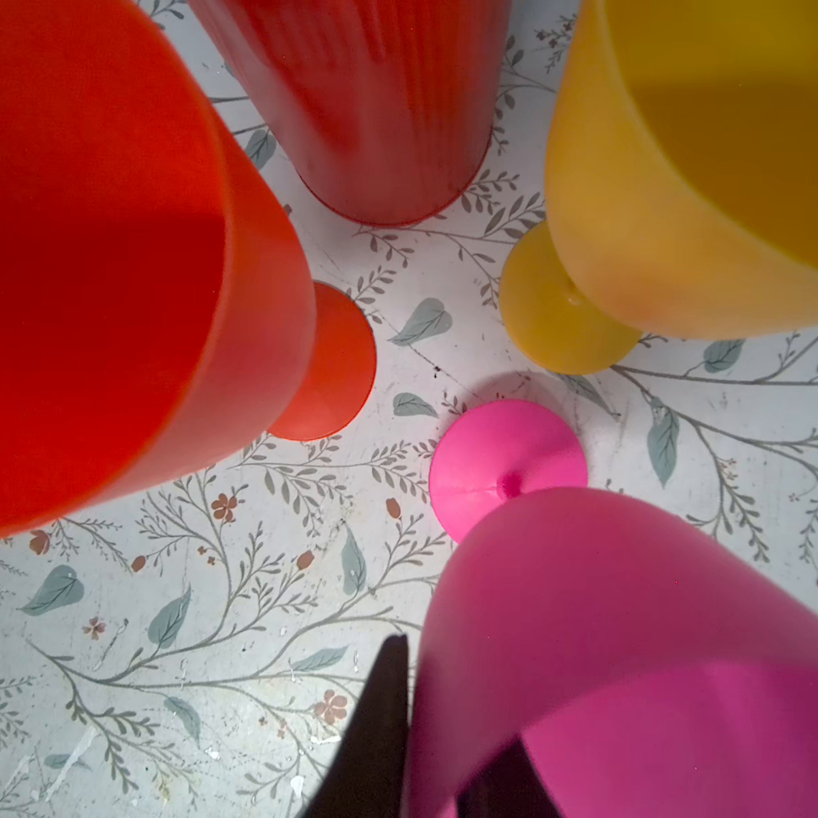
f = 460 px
the red pencil cup at (x=371, y=80) left/right of gripper: left
hand-cam up/down offset from the gripper's centerline to the red pencil cup at (x=371, y=80): up: 10.5 cm
viewer distance to the red pencil cup at (x=371, y=80): 13.0 cm
